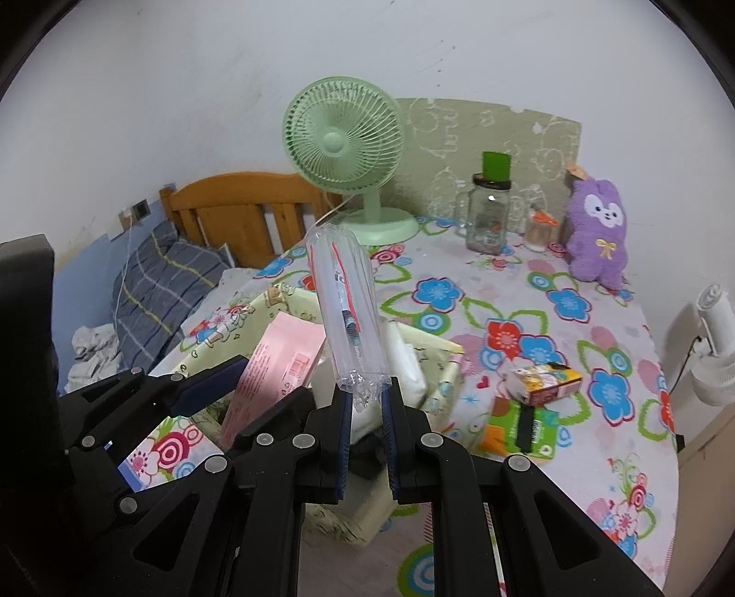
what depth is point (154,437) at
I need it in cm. about 24.8 centimeters
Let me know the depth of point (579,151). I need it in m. about 0.375 meters
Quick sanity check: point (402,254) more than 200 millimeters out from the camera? yep
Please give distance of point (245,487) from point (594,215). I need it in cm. about 58.9 centimeters
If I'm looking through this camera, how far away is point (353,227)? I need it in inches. about 22.3 inches
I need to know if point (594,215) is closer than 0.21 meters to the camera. nope
